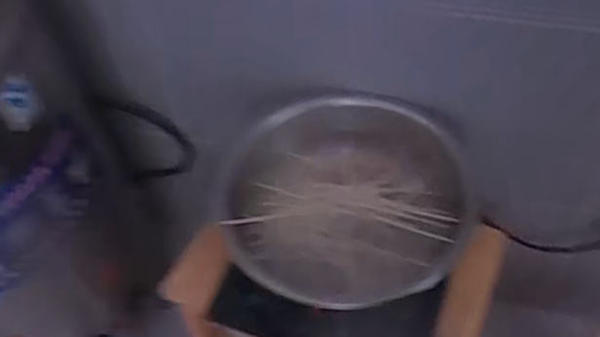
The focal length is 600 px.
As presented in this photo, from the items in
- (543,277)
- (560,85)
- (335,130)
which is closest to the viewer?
(560,85)

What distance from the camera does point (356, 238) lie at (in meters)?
0.97

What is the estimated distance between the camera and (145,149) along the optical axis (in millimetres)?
1460

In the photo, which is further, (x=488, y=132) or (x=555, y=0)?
(x=488, y=132)

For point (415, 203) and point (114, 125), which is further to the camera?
point (114, 125)

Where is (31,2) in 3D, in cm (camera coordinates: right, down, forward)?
(-50.9, -31.5, 114.0)

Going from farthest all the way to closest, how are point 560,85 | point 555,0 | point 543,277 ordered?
point 543,277 > point 560,85 > point 555,0

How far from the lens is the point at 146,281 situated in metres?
1.26

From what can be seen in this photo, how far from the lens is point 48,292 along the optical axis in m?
1.08

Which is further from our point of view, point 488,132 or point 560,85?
point 488,132

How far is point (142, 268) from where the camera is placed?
1.25 meters

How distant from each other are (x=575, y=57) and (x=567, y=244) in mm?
453

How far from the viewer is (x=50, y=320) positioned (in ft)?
3.70

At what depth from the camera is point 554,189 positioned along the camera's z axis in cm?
113.1

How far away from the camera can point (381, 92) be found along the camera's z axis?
1.11 meters

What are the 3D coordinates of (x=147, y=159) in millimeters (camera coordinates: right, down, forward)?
(-377, -23, 1486)

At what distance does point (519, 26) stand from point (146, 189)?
1026mm

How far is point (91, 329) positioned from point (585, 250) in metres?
1.02

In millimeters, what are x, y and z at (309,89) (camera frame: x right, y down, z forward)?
(25, -215, 1624)

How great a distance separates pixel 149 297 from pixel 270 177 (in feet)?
1.66

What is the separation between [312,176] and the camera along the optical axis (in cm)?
107.4

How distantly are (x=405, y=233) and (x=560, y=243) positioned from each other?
0.43m

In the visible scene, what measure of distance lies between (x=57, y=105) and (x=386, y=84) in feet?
2.17
